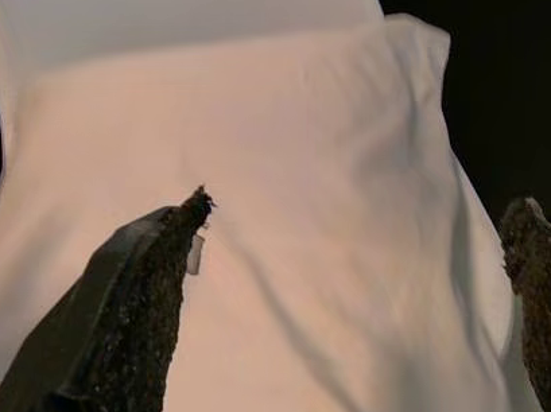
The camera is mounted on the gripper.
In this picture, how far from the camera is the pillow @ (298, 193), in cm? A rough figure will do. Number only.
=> 33
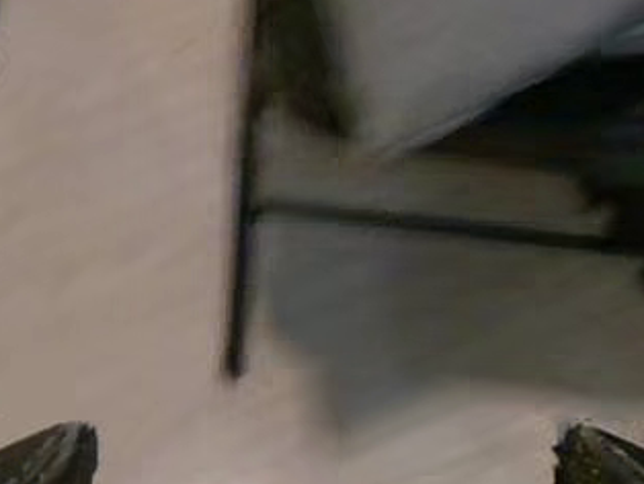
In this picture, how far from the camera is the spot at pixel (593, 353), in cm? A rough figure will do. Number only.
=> 92
